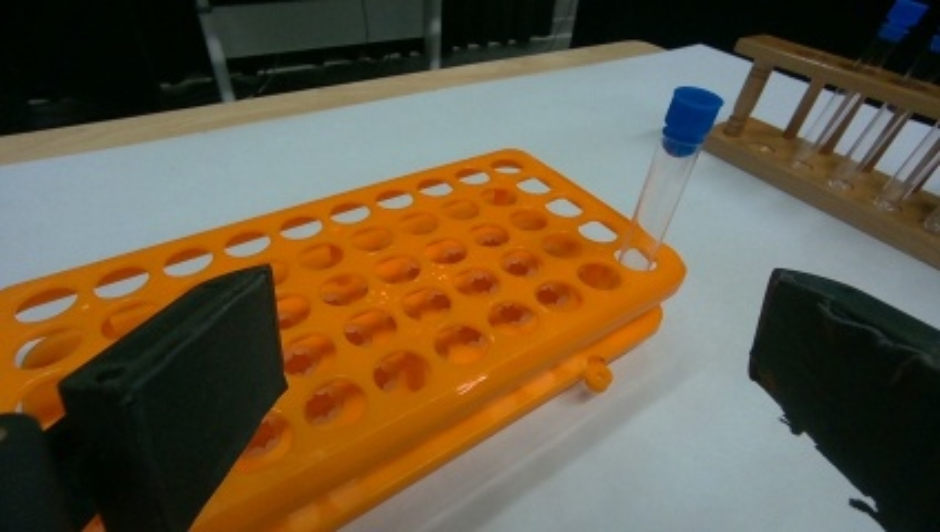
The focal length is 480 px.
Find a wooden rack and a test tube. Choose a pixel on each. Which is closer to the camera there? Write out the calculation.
Wooden rack: at (748, 142), depth ≈ 37.9 cm
Test tube: at (697, 105), depth ≈ 15.5 cm
Compare the depths: 15.5 < 37.9
Answer: test tube
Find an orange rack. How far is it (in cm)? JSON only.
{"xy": [462, 300], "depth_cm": 17.9}
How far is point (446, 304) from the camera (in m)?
0.182
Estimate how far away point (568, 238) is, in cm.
21.4
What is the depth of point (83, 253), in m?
0.253
